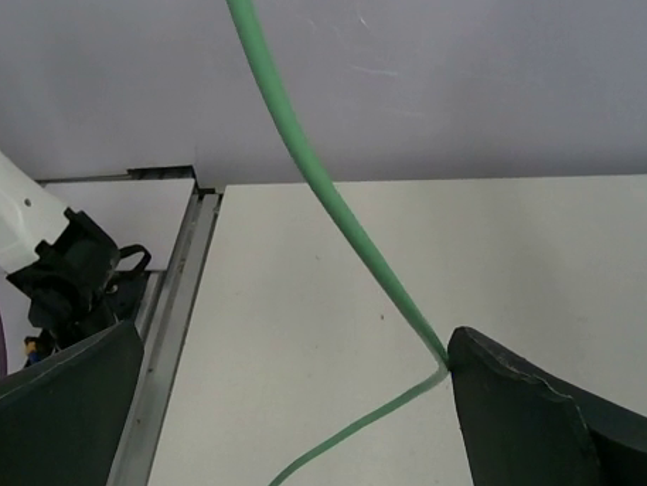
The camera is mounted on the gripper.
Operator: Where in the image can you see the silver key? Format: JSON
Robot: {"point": null}
